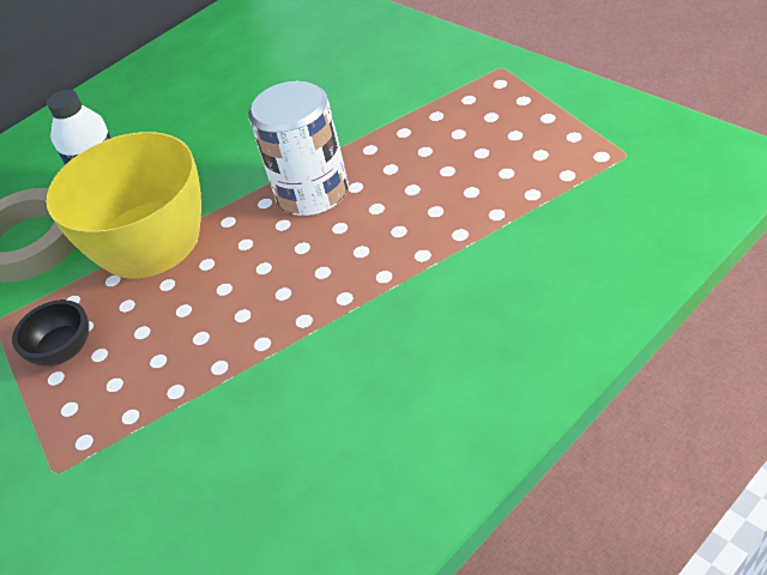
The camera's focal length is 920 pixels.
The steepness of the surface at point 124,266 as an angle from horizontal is 72 degrees.
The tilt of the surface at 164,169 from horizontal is 76 degrees.
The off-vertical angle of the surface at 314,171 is 0 degrees.
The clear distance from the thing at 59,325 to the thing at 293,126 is 20.8 centimeters.
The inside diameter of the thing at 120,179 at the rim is 13.6 centimeters.
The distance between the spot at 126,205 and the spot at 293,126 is 22.2 centimeters.
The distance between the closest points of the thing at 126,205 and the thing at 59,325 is 4.4 centimeters.
